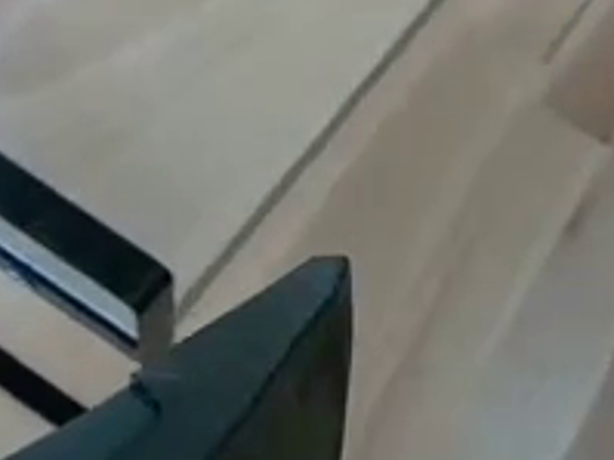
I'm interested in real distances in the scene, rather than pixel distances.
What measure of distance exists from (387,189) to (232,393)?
0.36 metres

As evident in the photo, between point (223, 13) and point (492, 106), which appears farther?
point (492, 106)

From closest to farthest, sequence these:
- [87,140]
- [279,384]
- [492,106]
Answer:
[279,384] → [87,140] → [492,106]

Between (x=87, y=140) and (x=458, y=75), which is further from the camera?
(x=458, y=75)

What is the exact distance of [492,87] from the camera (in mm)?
458

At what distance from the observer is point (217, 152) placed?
0.26 meters

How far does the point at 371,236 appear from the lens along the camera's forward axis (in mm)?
421

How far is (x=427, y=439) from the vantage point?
38.6cm

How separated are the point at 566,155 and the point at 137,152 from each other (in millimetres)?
247

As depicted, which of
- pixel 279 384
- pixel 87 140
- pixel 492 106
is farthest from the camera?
pixel 492 106

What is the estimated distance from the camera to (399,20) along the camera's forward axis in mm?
282

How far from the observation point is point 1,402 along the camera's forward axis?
38.1 cm

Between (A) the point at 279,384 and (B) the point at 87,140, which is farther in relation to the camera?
(B) the point at 87,140

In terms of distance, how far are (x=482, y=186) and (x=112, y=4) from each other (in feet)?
0.69

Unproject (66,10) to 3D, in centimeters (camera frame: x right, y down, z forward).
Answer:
(-6.3, -5.9, 27.4)

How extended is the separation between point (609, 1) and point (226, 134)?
29.9 centimetres

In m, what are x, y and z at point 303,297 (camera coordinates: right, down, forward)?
(0.000, 0.006, 0.094)

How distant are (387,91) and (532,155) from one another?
0.07 m

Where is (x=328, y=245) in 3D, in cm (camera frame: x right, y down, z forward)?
(1.0, 0.6, 41.8)

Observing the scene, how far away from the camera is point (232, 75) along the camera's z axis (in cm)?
27.0

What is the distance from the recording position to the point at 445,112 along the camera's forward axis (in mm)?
451

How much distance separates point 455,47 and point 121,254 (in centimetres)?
29.2

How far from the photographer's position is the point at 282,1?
0.28m
